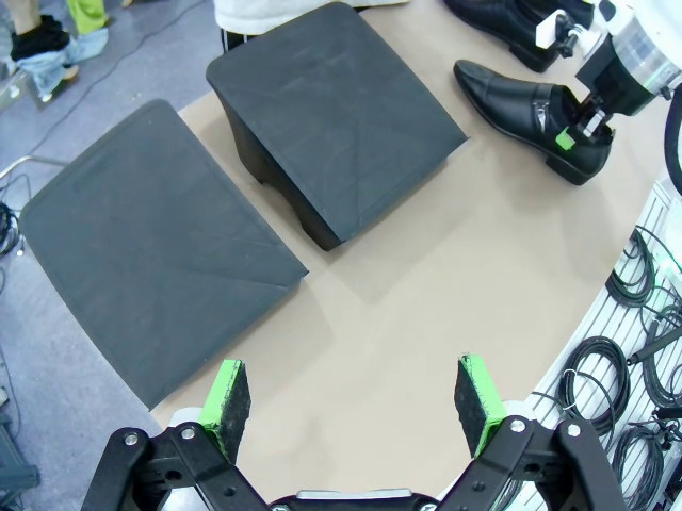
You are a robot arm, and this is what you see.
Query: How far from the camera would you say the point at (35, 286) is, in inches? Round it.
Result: Around 50 in
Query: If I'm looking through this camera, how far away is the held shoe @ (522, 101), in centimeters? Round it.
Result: Around 47 cm
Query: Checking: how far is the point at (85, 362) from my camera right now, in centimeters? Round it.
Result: Around 120 cm
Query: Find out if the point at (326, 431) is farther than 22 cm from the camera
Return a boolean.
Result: True
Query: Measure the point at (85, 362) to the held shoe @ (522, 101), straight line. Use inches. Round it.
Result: Around 61 in
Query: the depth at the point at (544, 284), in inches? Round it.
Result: Around 18 in
